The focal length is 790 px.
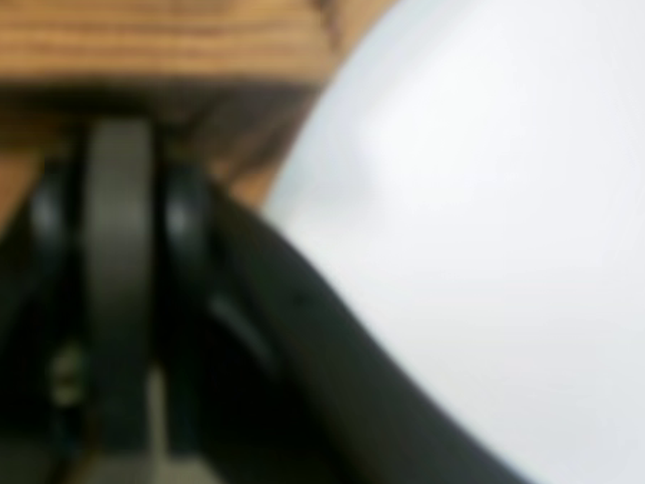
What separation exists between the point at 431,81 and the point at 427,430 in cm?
9.5

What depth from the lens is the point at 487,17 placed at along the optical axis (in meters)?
0.156

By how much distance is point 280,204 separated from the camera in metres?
0.141

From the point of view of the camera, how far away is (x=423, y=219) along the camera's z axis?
149mm

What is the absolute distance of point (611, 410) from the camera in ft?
0.516

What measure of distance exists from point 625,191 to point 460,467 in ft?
0.361

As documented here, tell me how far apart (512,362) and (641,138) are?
0.162 ft

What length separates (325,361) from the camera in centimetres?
7.5

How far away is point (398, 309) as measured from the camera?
0.482 feet

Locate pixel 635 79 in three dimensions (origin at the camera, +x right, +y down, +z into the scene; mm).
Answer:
(57, -31, 165)

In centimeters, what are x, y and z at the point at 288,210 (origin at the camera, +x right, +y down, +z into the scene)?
(-0.7, -0.6, 14.1)

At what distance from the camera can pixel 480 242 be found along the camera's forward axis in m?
0.152

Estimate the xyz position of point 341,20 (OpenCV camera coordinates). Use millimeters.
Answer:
(2, -37, 134)

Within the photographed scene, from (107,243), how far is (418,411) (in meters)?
0.041

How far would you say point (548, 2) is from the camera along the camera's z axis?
16.0 cm

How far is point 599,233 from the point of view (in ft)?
0.523

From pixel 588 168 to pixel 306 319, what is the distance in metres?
0.096
